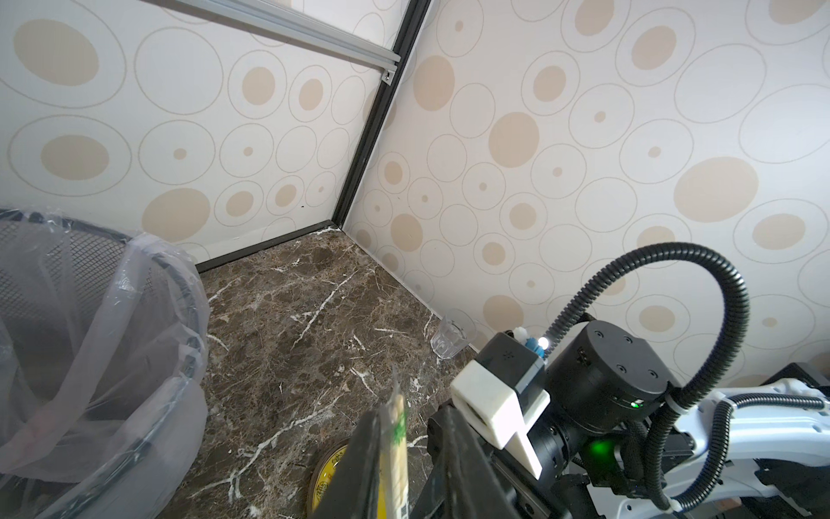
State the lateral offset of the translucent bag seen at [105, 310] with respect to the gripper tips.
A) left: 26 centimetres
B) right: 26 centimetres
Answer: A) left: 26 centimetres
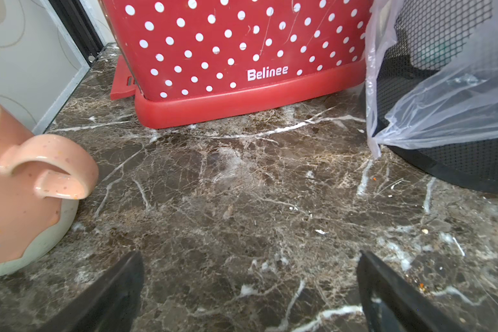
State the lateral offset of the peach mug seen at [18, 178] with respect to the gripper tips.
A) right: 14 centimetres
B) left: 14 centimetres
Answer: B) left: 14 centimetres
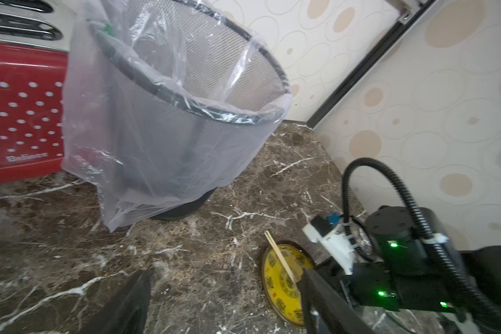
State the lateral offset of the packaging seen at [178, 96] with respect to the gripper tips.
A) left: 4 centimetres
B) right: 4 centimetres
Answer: A) left: 4 centimetres
